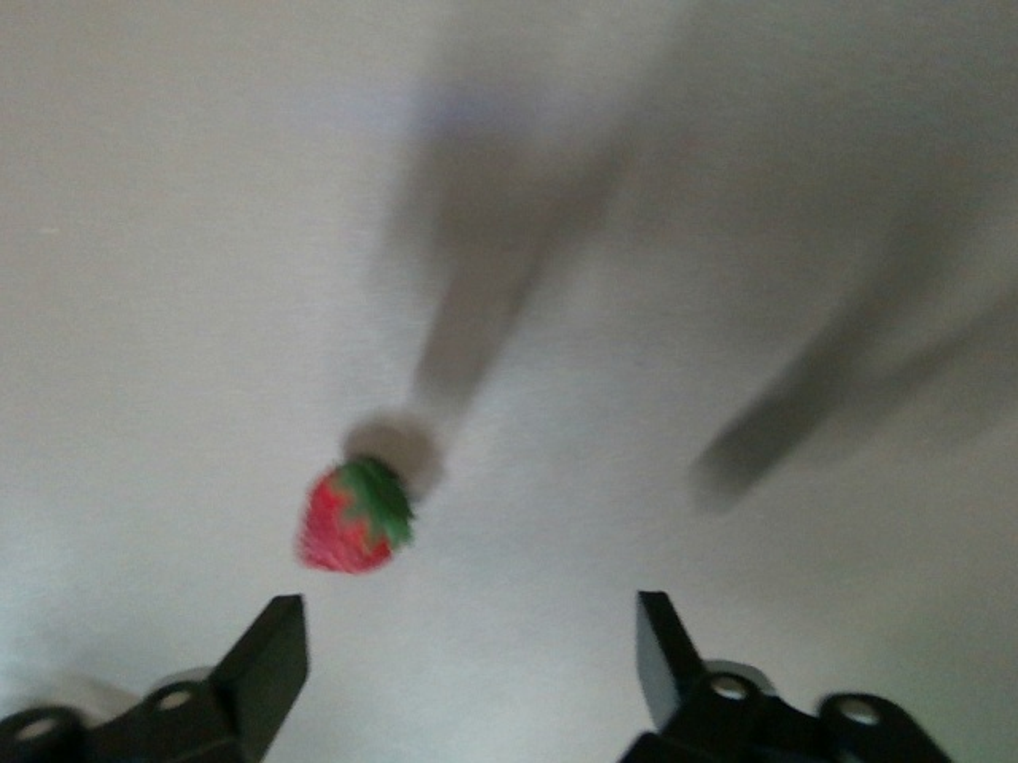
1. How much is the width of the small red strawberry?
Options: 2.2 cm | 3.2 cm | 1.4 cm | 1.0 cm
3.2 cm
2. What depth would a depth sensor at the camera report for the small red strawberry?
Options: 18.7 cm | 12.6 cm
18.7 cm
